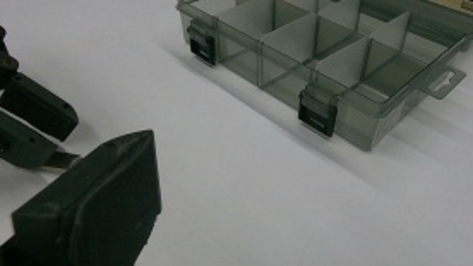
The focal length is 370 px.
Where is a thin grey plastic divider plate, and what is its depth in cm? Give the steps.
Position in the image: (350, 67)
Edges: (178, 7), (452, 88)
Size in the image = sqrt((452 - 178)^2 + (88 - 7)^2) = 286 px
Real size ≈ 21.3 cm
Distance from the camera = focal length * real size / size in the image = 370 * 21.3 / 286 = 27.6 cm
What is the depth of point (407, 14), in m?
0.302
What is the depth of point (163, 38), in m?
0.329
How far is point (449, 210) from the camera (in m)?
0.208
